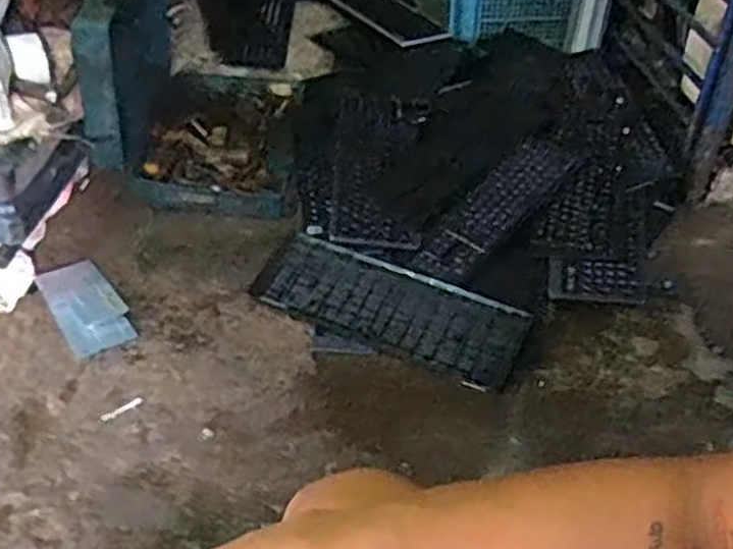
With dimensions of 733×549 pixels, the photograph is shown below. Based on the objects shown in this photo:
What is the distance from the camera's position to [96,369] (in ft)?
3.889

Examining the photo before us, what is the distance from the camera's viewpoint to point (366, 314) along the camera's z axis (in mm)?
1258

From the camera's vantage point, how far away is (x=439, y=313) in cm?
125.2

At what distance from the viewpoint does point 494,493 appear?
415 mm

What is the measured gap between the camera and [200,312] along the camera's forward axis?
1283mm

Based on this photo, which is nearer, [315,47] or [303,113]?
[303,113]

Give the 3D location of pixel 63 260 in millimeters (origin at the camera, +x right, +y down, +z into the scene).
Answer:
(-519, -23, 1376)

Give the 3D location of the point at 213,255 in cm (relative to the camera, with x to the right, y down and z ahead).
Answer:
(-26.9, -3.3, 140.5)

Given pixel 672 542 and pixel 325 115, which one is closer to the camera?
pixel 672 542

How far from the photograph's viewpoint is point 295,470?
1040mm

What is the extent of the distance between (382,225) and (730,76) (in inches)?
26.31

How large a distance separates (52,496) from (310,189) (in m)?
0.684

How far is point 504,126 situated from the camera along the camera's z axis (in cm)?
150.8

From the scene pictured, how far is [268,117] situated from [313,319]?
530 millimetres

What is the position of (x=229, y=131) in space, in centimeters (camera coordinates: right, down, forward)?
(-26.4, -27.6, 155.8)

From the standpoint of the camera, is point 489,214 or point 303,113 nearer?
point 489,214

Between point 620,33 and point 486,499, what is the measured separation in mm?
1591

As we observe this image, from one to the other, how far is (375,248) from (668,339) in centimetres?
50.5

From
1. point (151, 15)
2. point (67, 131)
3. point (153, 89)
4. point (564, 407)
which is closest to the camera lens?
point (564, 407)

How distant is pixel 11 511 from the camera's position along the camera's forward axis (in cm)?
98.9

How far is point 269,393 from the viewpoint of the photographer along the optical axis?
115.3 cm

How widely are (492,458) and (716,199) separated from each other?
77.2cm

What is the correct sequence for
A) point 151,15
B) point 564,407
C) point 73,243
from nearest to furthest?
1. point 564,407
2. point 73,243
3. point 151,15
